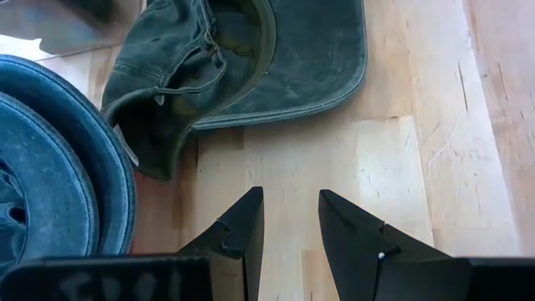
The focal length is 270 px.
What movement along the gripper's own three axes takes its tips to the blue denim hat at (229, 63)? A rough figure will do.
2 inches left, 2 inches up, 6 inches forward
